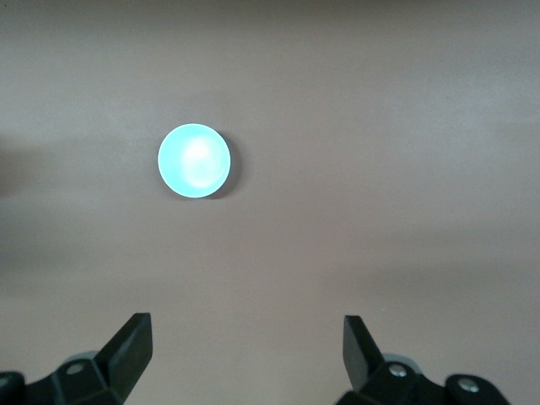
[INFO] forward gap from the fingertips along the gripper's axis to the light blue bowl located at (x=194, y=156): 0.413 m
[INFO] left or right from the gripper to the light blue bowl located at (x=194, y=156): Left
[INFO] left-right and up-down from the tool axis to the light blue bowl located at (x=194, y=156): Left 0.119 m, up 0.094 m
